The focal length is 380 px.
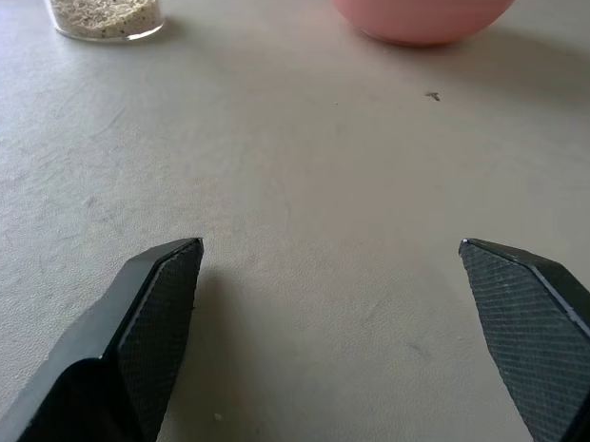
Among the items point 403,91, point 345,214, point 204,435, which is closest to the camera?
point 204,435

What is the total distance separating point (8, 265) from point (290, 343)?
0.267ft

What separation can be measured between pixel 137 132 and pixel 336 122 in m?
0.083

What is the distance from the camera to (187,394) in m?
0.085

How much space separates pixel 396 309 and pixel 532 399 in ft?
0.126

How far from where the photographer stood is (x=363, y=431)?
84mm

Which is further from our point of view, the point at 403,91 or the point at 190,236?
the point at 403,91

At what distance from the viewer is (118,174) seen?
0.132m

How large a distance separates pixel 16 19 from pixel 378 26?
0.207 metres

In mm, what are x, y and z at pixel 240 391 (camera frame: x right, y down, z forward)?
(-13, 40, 87)

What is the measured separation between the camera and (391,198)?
135 millimetres

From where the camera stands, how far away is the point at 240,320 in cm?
9.9

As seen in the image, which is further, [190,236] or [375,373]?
[190,236]

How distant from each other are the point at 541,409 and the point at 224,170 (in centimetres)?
11.3

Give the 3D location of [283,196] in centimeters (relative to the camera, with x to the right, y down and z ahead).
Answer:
(-0.4, -0.8, 13.1)

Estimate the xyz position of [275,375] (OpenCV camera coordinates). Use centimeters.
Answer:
(-0.5, 3.8, 9.0)

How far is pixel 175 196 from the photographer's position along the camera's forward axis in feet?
0.416

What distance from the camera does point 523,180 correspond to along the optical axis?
150 millimetres

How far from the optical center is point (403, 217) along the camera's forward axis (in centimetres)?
12.9

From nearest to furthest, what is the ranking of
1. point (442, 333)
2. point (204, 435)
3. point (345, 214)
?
point (204, 435) → point (442, 333) → point (345, 214)

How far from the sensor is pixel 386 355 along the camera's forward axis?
3.77 inches

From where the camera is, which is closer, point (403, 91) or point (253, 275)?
point (253, 275)

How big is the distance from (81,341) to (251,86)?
0.147 m
